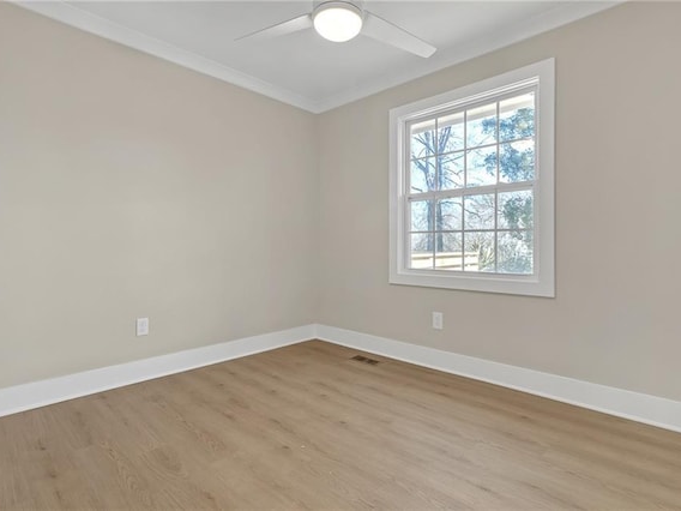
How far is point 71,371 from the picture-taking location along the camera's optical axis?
2.47 m

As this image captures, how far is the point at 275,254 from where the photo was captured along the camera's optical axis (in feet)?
12.2

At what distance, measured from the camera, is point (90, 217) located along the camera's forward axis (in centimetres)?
255

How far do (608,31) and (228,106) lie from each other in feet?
9.31

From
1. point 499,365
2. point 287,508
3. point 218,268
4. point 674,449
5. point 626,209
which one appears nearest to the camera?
point 287,508

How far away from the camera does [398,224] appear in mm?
3396

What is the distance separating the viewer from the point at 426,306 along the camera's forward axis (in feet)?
10.4

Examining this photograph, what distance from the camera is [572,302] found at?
240 centimetres

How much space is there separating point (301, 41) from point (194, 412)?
271 cm

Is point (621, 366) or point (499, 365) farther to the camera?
point (499, 365)

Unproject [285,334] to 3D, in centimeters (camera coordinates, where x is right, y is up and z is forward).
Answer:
(-56, -81, 380)

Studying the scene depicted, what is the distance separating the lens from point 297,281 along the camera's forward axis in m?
3.93

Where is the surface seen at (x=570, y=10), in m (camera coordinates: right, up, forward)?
(1.46, 1.56, 2.35)

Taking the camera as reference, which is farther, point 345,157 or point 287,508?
point 345,157

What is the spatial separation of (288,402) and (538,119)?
8.35 ft

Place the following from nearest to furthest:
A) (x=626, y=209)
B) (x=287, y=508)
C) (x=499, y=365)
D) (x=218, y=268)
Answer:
1. (x=287, y=508)
2. (x=626, y=209)
3. (x=499, y=365)
4. (x=218, y=268)

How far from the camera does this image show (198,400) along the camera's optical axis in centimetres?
244

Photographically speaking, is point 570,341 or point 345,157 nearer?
point 570,341

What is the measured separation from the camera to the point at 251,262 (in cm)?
352

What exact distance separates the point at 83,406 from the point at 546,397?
300cm

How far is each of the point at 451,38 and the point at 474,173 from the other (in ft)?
3.31

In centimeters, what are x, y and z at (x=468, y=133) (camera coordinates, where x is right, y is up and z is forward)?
(103, 98, 298)

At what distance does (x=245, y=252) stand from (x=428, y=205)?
174cm
